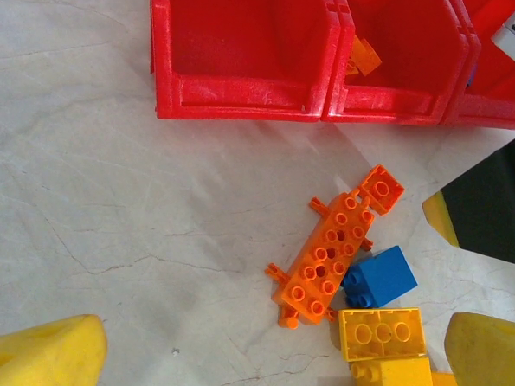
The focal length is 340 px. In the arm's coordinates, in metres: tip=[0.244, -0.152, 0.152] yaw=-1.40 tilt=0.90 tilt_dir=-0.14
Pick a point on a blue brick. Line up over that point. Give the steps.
Blue brick: at (377, 280)
Spot straight below the gripper: (196, 339)
Offset right in the image ≈ 0.114 m
Offset up in the image ≈ 0.035 m
Image right, in the arm's axes = (cos(yaw), sin(yaw)) = (cos(-1.40), sin(-1.40)) = (0.170, -0.985)
Image up, in the arm's axes = (-sin(yaw), cos(yaw)) = (0.985, 0.170)
Move = offset right × image right + offset up × image up = 0.114 × (0.170, -0.985) + 0.035 × (0.985, 0.170) = (0.054, -0.106) m
New position = tip + move = (0.244, -0.152) + (0.054, -0.106) = (0.298, -0.258) m
Length of the move = √(0.054² + (-0.106)²) = 0.119 m
Already lined up (within 0.02 m)? 0.119 ≥ 0.02, so no
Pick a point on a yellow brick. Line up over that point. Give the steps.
Yellow brick: at (372, 332)
Spot straight below the gripper: (196, 339)
Offset right in the image ≈ 0.114 m
Offset up in the image ≈ 0.003 m
Image right, in the arm's axes = (cos(yaw), sin(yaw)) = (cos(-1.40), sin(-1.40)) = (0.170, -0.985)
Image up, in the arm's axes = (-sin(yaw), cos(yaw)) = (0.985, 0.170)
Move = offset right × image right + offset up × image up = 0.114 × (0.170, -0.985) + 0.003 × (0.985, 0.170) = (0.022, -0.112) m
New position = tip + move = (0.244, -0.152) + (0.022, -0.112) = (0.266, -0.264) m
Length of the move = √(0.022² + (-0.112)²) = 0.114 m
Already lined up (within 0.02 m)? 0.114 ≥ 0.02, so no
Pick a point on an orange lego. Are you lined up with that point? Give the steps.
Orange lego: at (379, 186)
Spot straight below the gripper: (196, 339)
Offset right in the image ≈ 0.141 m
Offset up in the image ≈ 0.118 m
Image right, in the arm's axes = (cos(yaw), sin(yaw)) = (cos(-1.40), sin(-1.40)) = (0.170, -0.985)
Image up, in the arm's axes = (-sin(yaw), cos(yaw)) = (0.985, 0.170)
Move = offset right × image right + offset up × image up = 0.141 × (0.170, -0.985) + 0.118 × (0.985, 0.170) = (0.140, -0.119) m
New position = tip + move = (0.244, -0.152) + (0.140, -0.119) = (0.384, -0.271) m
Length of the move = √(0.140² + (-0.119)²) = 0.184 m
Lined up (within 0.02 m)? 0.184 ≥ 0.02, so no
